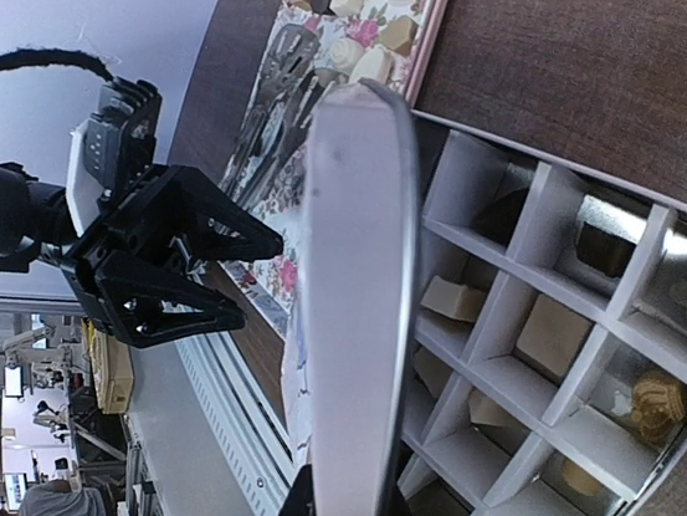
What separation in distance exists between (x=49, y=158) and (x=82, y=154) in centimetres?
59.3

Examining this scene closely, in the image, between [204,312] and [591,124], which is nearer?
[591,124]

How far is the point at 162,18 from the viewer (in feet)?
1.991

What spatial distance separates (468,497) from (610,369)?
81 millimetres

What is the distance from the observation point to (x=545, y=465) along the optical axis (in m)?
0.167

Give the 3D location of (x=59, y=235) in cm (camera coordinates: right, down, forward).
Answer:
(-18.1, -1.4, 22.6)

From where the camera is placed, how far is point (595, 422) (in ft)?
0.461

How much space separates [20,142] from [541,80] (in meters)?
0.766

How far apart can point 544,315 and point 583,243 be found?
0.035m

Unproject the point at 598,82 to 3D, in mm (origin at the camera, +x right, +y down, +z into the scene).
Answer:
(122, -84, 165)

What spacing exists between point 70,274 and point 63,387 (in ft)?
14.057

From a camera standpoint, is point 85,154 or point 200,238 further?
point 200,238

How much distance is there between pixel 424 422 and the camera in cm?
19.3

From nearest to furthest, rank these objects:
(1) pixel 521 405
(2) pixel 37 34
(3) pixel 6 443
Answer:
(1) pixel 521 405 → (2) pixel 37 34 → (3) pixel 6 443

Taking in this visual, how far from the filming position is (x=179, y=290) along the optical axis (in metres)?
0.202

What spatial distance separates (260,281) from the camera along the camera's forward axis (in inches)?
15.01

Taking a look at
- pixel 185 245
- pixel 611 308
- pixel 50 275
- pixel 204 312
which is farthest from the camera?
pixel 50 275

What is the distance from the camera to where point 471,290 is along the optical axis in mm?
186

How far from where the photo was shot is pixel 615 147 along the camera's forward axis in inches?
6.30

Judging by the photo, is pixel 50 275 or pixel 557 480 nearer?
pixel 557 480

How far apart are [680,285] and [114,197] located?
281mm

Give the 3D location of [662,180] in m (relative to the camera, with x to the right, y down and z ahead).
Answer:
(0.137, -0.033, 0.142)

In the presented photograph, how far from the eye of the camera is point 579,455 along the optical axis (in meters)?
0.116
